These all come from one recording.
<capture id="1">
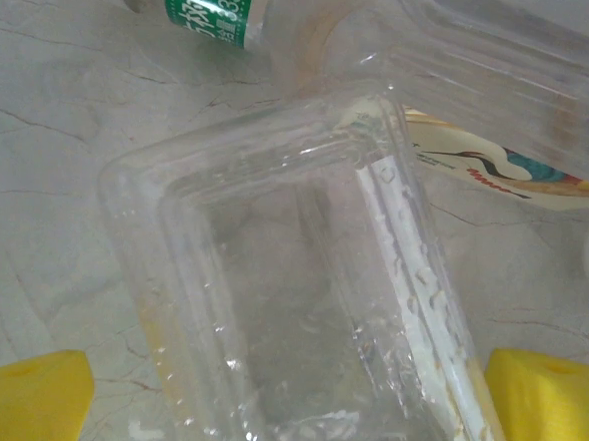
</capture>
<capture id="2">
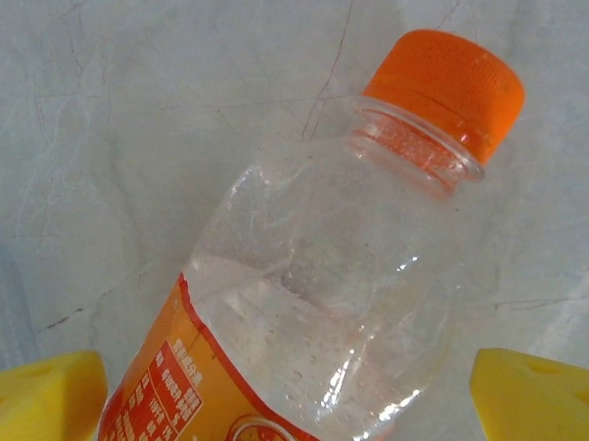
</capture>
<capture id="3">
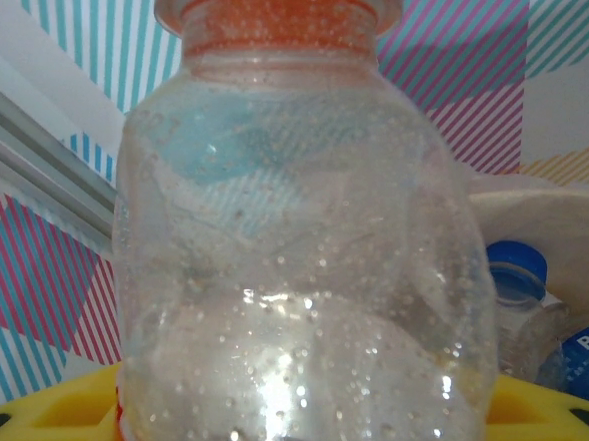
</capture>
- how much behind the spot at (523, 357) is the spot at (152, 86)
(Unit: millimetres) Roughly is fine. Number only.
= 83
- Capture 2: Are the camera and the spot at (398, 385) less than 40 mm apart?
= No
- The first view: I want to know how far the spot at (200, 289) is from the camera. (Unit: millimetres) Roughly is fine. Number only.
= 113
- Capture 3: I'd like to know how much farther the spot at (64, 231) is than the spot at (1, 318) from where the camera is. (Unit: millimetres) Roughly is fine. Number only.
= 63
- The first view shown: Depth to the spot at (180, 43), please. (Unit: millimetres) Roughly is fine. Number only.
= 116
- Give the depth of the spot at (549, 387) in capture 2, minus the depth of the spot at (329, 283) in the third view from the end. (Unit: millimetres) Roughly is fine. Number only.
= -50
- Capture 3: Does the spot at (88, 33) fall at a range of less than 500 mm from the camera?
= Yes
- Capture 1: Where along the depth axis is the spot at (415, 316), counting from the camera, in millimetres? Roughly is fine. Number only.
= 125
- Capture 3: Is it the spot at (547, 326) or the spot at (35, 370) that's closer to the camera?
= spot at (547, 326)
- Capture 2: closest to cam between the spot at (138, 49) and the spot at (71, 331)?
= spot at (138, 49)
